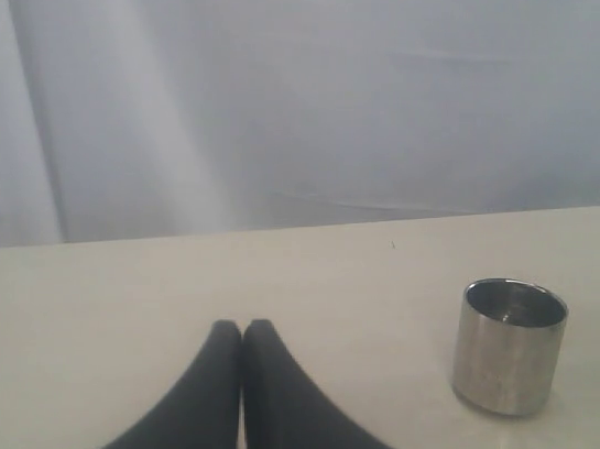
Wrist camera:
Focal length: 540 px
Prompt: How far does the steel cup at [509, 342] lie from the point of view of this shot? Answer in millimetres. Leave out the unit.
Response: 399

Prompt: How far does the steel cup at [509, 342] extend at its longest? Answer in millimetres. Leave out the unit.
Response: 108

